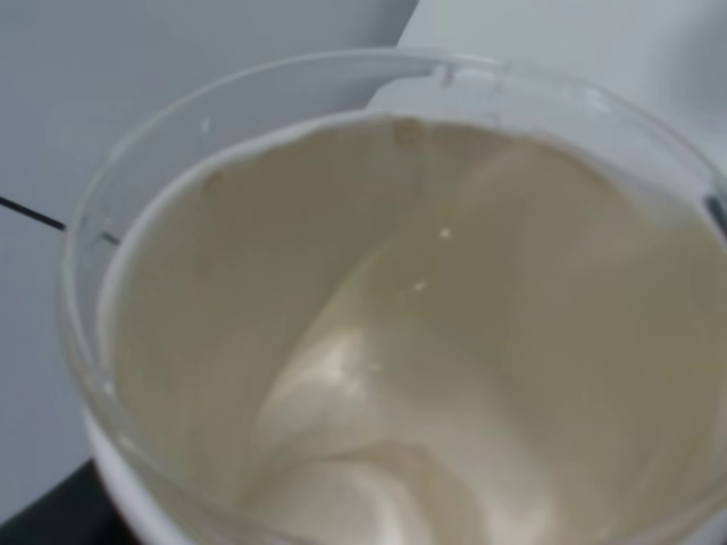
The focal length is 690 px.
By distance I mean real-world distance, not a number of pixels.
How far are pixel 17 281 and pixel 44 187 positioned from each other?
6.3 centimetres

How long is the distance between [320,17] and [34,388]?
1.052ft

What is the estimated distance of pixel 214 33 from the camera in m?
0.46

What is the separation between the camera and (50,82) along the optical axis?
420 millimetres

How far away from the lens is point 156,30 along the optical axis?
0.44 metres

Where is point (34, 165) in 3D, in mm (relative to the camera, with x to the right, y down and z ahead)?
(-201, -64, 428)

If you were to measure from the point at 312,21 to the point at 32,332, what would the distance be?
0.926 ft

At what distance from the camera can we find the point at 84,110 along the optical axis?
0.43 m

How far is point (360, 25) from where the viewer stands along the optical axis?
502mm

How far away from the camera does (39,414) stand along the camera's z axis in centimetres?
47.6

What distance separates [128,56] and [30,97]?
6.3cm

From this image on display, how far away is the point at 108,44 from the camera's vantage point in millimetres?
428

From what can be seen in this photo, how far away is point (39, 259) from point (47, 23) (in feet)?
0.47

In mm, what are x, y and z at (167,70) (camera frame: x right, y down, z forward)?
(-125, -127, 448)

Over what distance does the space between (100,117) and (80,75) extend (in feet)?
0.09

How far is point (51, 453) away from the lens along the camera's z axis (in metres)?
0.49

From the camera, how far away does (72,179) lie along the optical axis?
0.44m

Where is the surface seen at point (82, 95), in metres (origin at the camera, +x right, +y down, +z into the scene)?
(-0.173, -0.107, 0.431)
